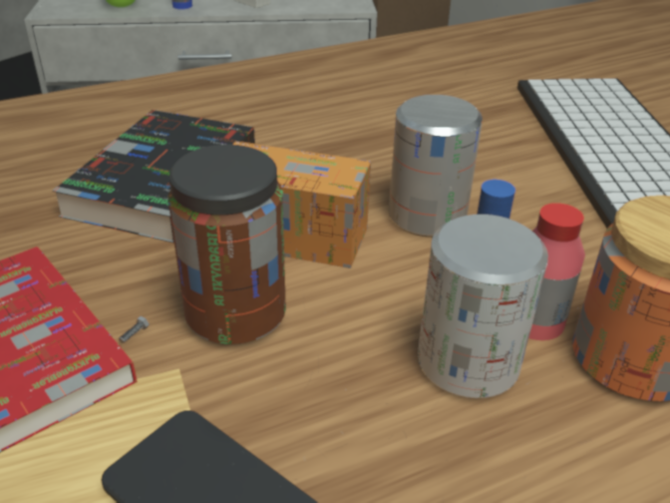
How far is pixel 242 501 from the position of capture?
0.42 meters

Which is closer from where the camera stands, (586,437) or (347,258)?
(586,437)

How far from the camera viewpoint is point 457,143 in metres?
0.59

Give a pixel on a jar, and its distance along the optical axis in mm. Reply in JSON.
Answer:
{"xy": [661, 295], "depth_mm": 444}

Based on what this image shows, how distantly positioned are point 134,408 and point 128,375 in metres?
0.03

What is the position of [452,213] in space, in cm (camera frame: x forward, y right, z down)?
(63.7, 10.5, -3.4)

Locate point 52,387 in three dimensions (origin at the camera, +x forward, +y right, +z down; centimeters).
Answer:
(46.9, -18.8, 9.1)

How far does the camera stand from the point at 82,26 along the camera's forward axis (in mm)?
1538

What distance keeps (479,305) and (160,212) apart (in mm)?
312

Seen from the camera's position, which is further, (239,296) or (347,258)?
(347,258)

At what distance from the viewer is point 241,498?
0.42 m

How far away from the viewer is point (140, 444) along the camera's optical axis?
17.68 inches

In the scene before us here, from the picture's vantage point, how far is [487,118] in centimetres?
85.0

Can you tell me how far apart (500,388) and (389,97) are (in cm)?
49.5

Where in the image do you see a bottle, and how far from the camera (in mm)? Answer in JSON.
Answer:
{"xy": [559, 268], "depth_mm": 505}

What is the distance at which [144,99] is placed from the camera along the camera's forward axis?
87.9 centimetres

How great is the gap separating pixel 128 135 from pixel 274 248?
319mm

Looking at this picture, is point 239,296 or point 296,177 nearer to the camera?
point 239,296

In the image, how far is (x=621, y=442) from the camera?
0.47 m

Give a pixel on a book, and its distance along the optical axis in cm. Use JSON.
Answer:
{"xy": [9, 352], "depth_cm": 49.3}
